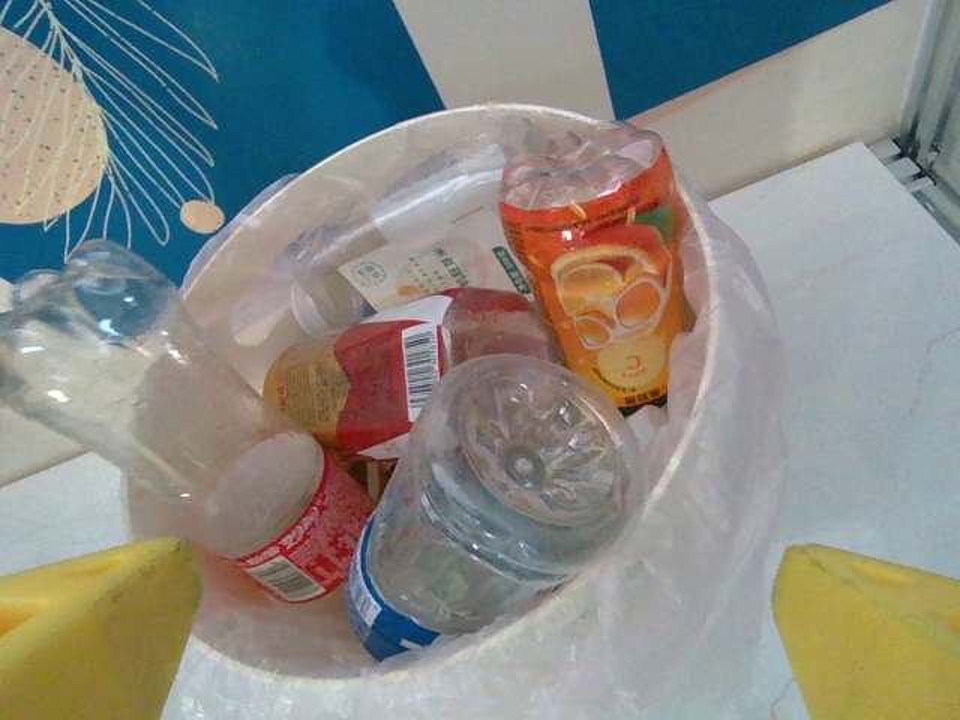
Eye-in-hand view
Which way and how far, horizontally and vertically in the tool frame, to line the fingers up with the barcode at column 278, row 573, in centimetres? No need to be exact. 8 centimetres to the left, then 10 centimetres down
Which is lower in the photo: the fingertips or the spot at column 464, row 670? the spot at column 464, row 670
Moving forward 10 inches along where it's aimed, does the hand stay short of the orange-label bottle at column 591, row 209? no
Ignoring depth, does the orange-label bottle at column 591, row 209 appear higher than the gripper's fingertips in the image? yes
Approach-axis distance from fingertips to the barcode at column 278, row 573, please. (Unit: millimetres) around 96 millimetres
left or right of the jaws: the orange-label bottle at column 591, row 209 right
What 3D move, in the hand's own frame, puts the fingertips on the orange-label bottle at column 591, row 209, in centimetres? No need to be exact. 4 centimetres to the right, then 3 centimetres up, then 13 centimetres forward
